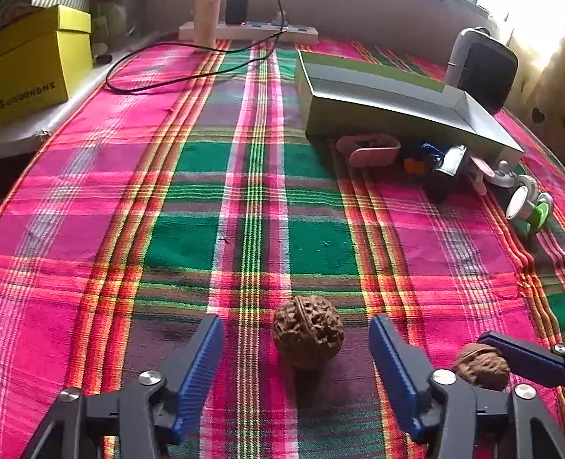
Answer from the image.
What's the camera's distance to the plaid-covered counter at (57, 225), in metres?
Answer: Around 0.148 metres
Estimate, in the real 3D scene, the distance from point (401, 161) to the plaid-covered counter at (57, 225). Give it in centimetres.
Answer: Around 25.8 centimetres
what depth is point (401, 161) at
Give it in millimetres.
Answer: Around 224 millimetres
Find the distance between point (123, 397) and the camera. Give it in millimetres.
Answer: Around 62 millimetres
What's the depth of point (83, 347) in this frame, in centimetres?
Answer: Around 10.6 centimetres
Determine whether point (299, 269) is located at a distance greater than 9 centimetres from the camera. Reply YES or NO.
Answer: YES
